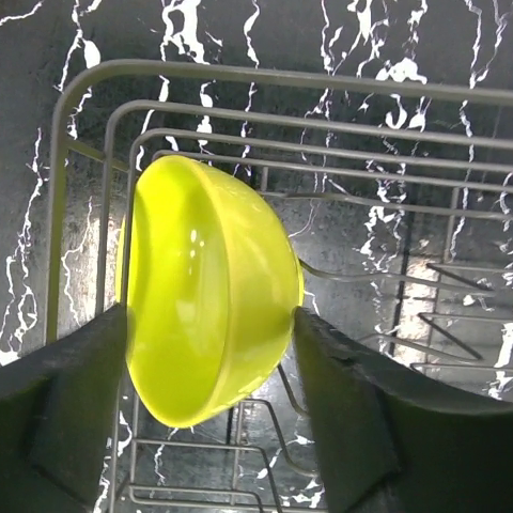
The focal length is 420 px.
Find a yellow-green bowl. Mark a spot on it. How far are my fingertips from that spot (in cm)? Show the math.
Where the fingertips would meet: pixel (213, 314), depth ≈ 14.9 cm
Yellow-green bowl: pixel (201, 258), depth ≈ 21.4 cm
Ahead = object depth - fingertip depth = 21.4 - 14.9 = 6.5 cm
Right of the fingertips ≈ -0.7 cm
Down from the fingertips ≈ -2.0 cm
Total distance = √(ahead² + right² + down²) = √(6.5² + (-0.7)² + (-2.0)²) = 6.8 cm
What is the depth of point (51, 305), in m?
0.146
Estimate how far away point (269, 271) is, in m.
0.143
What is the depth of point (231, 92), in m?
0.242
